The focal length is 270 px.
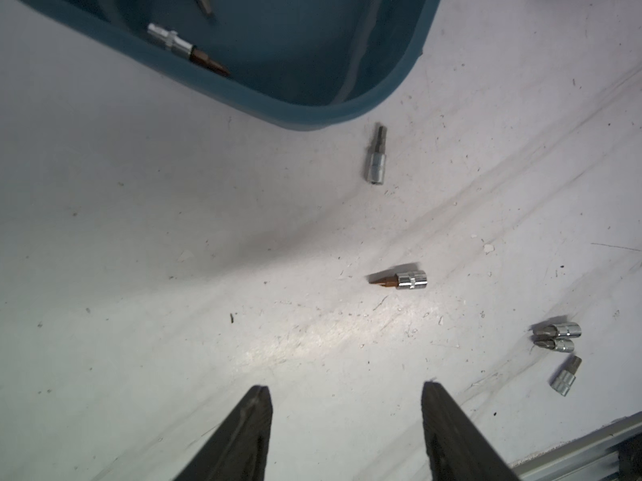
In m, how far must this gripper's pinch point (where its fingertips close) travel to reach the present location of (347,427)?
0.125

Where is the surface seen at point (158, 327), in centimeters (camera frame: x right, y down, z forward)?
(-9.4, 4.8, 16.3)

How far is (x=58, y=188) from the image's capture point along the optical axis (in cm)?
14.5

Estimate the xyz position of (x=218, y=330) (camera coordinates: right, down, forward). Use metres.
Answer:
(-0.062, 0.051, 0.168)

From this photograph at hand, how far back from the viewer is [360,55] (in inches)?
6.06

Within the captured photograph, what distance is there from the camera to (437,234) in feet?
0.601

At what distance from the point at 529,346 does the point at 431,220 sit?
0.135 metres

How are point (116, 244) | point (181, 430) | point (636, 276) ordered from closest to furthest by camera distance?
point (116, 244) → point (181, 430) → point (636, 276)

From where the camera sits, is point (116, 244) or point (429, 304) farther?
point (429, 304)

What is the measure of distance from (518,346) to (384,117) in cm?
19.8

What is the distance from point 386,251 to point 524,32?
0.163 meters

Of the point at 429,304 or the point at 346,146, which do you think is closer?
the point at 346,146

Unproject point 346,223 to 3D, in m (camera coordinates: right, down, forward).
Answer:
(0.017, -0.010, 0.171)

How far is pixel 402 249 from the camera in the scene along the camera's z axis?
0.180 meters

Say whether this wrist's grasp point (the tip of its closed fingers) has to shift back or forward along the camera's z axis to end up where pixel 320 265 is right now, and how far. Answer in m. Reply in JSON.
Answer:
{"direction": "forward", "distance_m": 0.078}

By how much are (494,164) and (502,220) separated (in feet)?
0.126

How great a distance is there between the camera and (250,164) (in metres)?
0.157

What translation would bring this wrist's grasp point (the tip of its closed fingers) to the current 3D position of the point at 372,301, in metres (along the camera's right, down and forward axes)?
(0.031, -0.011, 0.087)

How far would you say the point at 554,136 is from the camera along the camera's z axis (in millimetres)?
186

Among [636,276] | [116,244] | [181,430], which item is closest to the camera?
[116,244]

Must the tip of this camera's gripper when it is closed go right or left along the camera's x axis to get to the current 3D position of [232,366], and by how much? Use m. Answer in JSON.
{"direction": "left", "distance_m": 0.060}

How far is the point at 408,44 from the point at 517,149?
13.7 cm

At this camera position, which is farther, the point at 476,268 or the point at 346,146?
the point at 476,268

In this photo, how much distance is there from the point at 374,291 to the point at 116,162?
0.537 ft

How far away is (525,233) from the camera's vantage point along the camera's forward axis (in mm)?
195

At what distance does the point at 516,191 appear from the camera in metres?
0.188

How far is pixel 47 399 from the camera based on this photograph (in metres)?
0.159
